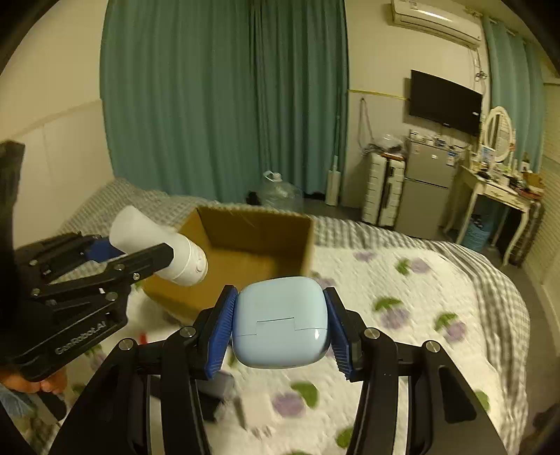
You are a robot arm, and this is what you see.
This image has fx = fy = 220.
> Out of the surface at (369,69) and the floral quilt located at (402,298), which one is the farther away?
surface at (369,69)
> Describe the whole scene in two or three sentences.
A gripper with blue-lined fingers holds a pale, rounded, glossy object above a bed with a white floral cover, where an open brown box sits. At the left, another black gripper holds a white cylindrical object, with a person's hand partly visible below it. Behind the bed are long green curtains, a wall-mounted screen, an air conditioner, a small grey fridge and a white dressing table with an oval mirror.
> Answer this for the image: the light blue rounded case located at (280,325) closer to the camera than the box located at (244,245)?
yes
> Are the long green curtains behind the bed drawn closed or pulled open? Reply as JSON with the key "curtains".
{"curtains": "closed"}
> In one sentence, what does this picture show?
Two black grippers hold pale objects over a flower-patterned bed with an open brown box on it, in a bedroom with green curtains.
